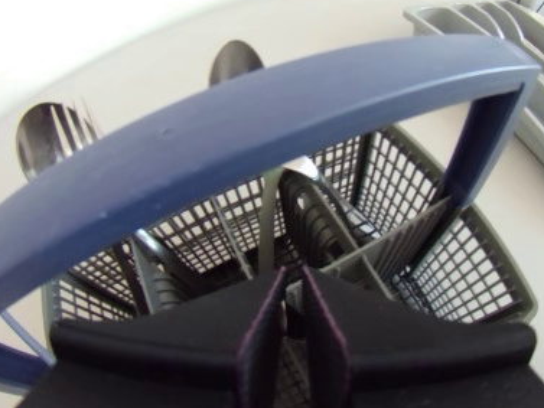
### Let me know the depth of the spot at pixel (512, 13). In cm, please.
The spot at pixel (512, 13) sits about 39.6 centimetres away.

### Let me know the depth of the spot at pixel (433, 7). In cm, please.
The spot at pixel (433, 7) sits about 36.2 centimetres away.

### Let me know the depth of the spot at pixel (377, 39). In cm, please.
The spot at pixel (377, 39) sits about 41.9 centimetres away.

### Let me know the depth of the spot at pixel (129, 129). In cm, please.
The spot at pixel (129, 129) sits about 4.7 centimetres away.

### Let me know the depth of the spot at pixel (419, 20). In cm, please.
The spot at pixel (419, 20) sits about 34.4 centimetres away.

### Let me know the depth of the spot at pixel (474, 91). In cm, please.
The spot at pixel (474, 91) sits about 6.0 centimetres away.

